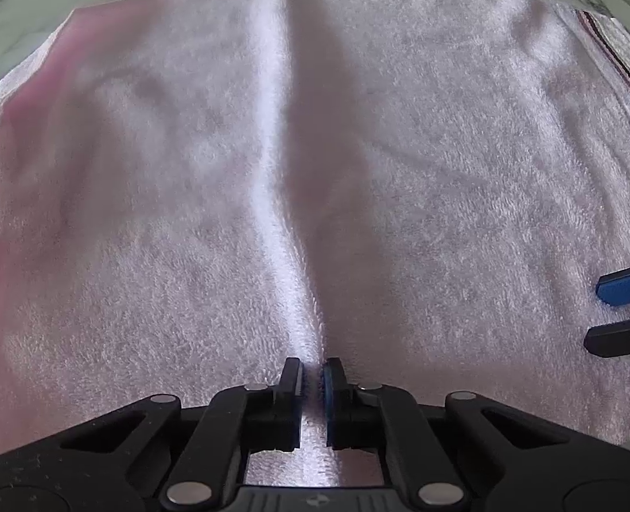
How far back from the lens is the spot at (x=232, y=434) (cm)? 7.9 cm
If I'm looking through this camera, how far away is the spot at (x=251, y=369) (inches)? 6.7 in
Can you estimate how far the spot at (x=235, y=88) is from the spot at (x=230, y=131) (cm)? 3.3 cm
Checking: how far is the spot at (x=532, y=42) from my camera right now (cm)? 26.5 cm
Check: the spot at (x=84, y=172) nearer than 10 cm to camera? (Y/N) N
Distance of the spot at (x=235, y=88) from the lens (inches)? 9.0 in
